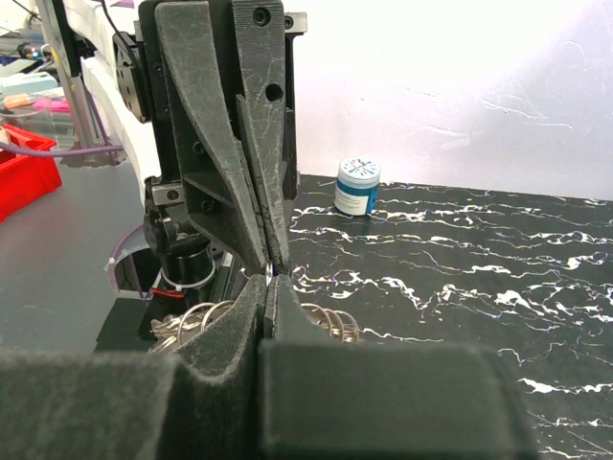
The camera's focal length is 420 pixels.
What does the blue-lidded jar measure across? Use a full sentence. A grasp on the blue-lidded jar requires a jaw opening of about 6.2 centimeters.
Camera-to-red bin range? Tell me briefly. The depth of the red bin is 60.2 centimeters.
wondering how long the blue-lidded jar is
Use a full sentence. The span of the blue-lidded jar along its longest direction is 8.8 centimeters.
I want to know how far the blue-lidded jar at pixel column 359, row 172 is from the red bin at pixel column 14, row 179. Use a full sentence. The 3D distance between the blue-lidded jar at pixel column 359, row 172 and the red bin at pixel column 14, row 179 comes to 50.7 centimeters.
